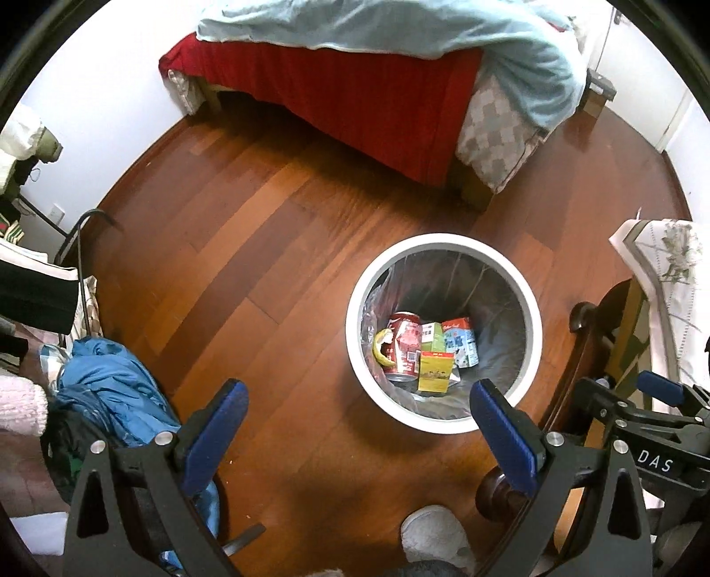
### What is the distance between the red sheet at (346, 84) and the red can at (405, 351), measured point to point, in cm? Leave out the unit.
59.6

### What is the distance between the white round trash bin at (530, 306) and the yellow box at (436, 372), measured point to point, in cm? Leave out the unit.
20.0

### Camera-to-blue-white carton range, in cm? Leave out the unit.
43.6

### wondering how long the blue-white carton is
[cm] Leave out the unit.
8.7

### camera to the yellow box distance pls
[cm] Leave out the unit.
43.7

